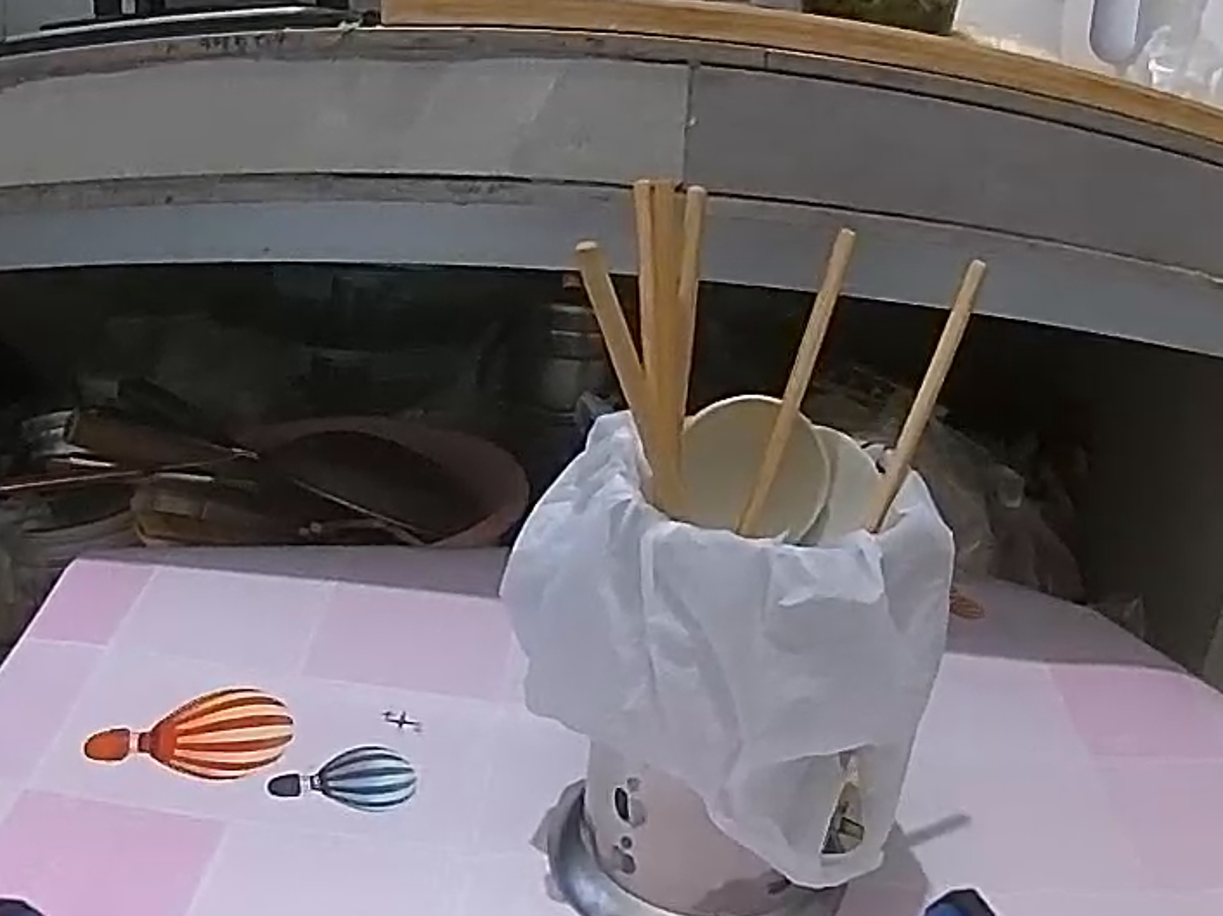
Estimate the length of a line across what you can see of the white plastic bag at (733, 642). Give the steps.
Real size ≈ 14.3 cm
Opposite edges: (504, 572), (926, 702)
Size in the image = √((926 - 504)² + (702 - 572)²) = 442 px
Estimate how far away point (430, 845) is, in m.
0.421
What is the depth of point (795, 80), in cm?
39.9
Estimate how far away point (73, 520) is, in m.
0.750
